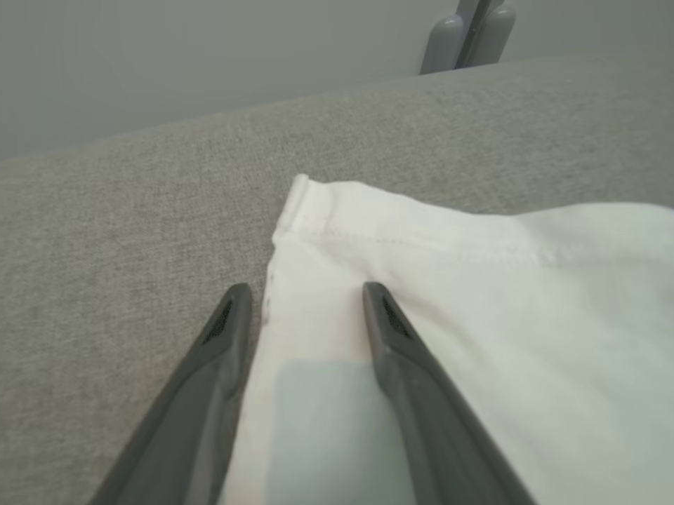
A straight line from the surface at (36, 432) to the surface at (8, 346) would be 0.029 m long.
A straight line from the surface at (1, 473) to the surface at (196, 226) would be 0.084 m long.
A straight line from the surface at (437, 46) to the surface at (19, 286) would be 0.409 m long.
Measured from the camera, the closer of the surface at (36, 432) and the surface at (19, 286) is the surface at (36, 432).
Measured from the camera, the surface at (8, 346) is 0.095 m away.
